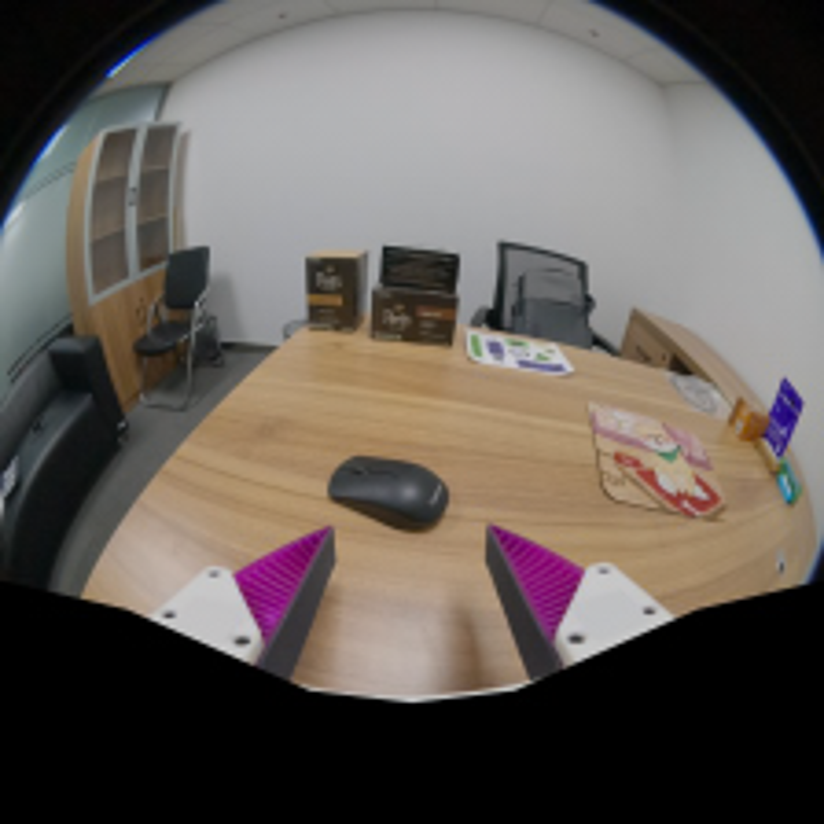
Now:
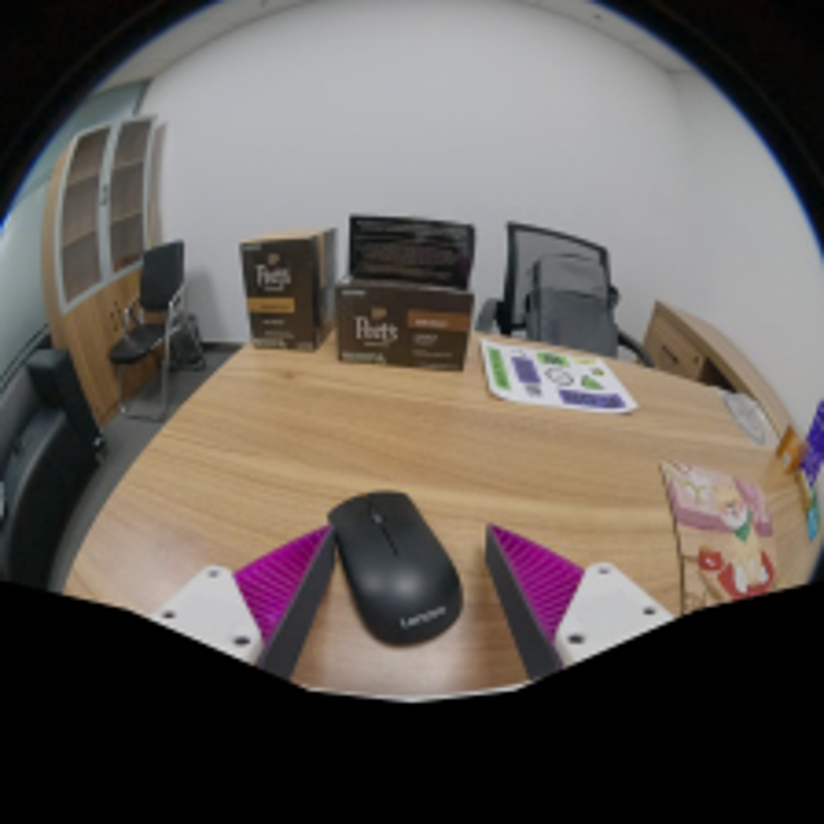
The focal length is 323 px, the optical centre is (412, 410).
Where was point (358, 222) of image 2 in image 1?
[388, 250]
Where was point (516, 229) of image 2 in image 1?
[506, 247]
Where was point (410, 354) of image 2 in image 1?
[418, 334]
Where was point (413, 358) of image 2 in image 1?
[420, 336]
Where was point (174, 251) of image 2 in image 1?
[200, 255]
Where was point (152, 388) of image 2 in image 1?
[172, 381]
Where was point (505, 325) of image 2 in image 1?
[495, 327]
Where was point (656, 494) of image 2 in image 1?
[579, 418]
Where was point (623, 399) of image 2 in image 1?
[565, 366]
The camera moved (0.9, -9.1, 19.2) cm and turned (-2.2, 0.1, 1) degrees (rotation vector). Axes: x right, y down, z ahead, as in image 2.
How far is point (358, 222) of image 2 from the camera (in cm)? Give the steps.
In image 1: (388, 250)
Lens distortion: too large to triangulate
Estimated depth ≈ 28.7 cm
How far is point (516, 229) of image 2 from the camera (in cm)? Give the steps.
In image 1: (506, 247)
Lens distortion: too large to triangulate
Estimated depth ≈ 97.0 cm
